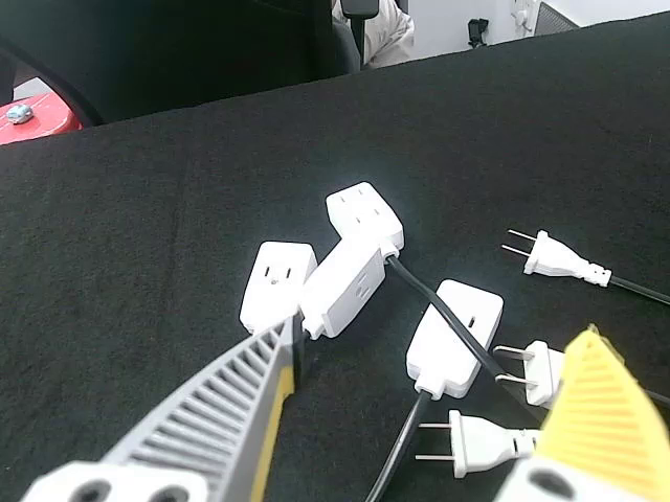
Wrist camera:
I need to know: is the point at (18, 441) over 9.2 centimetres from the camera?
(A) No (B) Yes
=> (B)
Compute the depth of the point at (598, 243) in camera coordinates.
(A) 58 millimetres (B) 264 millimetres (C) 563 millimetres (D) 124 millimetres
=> (B)
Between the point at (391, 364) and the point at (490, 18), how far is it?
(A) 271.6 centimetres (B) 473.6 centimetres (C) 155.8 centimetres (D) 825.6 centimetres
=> (C)
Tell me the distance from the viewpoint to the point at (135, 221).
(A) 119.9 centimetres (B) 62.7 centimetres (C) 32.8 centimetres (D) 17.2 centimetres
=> (C)
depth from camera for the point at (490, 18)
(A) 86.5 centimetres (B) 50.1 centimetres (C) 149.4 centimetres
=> (C)
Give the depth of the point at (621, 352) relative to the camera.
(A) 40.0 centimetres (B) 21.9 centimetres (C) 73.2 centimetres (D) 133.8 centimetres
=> (B)
